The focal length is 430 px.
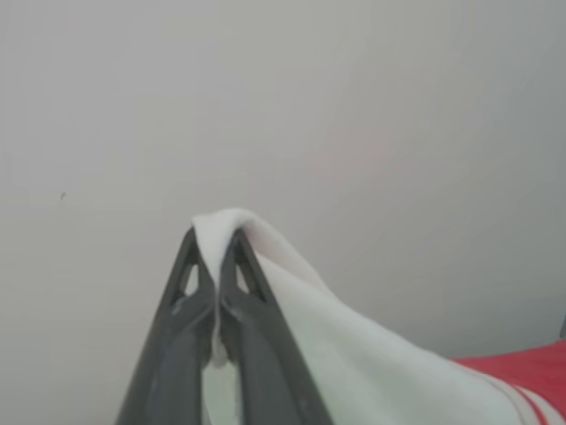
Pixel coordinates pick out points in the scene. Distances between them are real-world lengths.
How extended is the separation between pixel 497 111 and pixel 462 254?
21.5 centimetres

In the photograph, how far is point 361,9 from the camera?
441mm

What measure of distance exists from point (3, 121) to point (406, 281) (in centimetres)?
56.2

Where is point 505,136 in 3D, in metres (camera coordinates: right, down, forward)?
(0.281, -0.099, 0.590)

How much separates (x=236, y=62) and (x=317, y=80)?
9.2 centimetres

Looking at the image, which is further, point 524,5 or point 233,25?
point 524,5

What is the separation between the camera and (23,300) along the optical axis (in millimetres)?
471

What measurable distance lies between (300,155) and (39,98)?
0.929 feet

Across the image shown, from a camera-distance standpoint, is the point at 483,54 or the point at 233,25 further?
the point at 483,54

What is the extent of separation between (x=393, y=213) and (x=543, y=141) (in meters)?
0.225

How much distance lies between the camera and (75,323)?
511 millimetres

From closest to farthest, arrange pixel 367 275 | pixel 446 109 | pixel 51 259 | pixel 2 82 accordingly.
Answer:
pixel 2 82 < pixel 51 259 < pixel 446 109 < pixel 367 275

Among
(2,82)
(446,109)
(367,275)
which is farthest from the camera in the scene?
(367,275)

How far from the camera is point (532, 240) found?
0.714 metres

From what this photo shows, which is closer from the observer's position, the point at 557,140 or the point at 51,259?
the point at 51,259

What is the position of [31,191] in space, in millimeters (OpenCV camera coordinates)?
(-258, -20, 413)

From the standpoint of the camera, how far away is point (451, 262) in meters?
0.679

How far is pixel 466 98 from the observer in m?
0.539

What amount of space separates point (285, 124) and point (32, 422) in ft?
1.581

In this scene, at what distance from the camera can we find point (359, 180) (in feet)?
1.797

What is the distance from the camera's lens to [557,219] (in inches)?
27.87

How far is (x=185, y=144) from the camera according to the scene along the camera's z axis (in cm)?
44.6

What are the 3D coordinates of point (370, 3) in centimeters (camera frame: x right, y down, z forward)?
(8.9, -21.3, 44.1)
